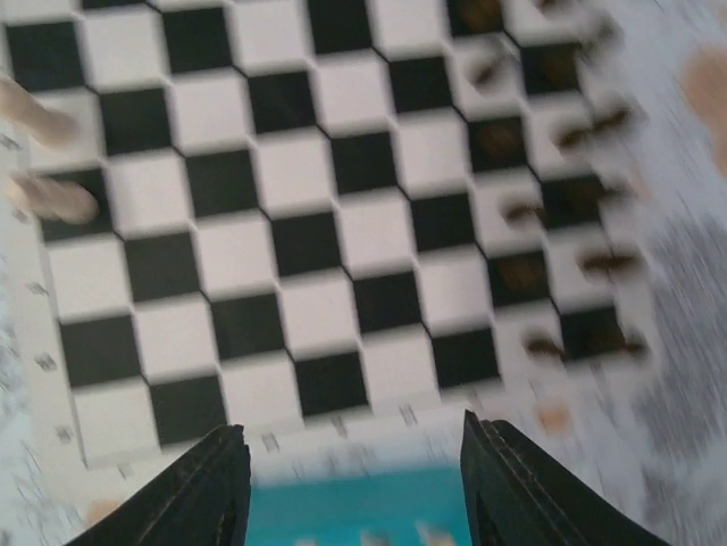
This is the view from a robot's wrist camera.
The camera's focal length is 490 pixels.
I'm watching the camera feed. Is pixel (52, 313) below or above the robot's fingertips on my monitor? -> Above
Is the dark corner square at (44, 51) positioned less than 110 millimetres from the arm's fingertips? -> No
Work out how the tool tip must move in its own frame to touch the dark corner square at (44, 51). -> 162 millimetres to the left, 70 millimetres up, 188 millimetres forward
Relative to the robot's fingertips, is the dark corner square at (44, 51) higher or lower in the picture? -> Higher
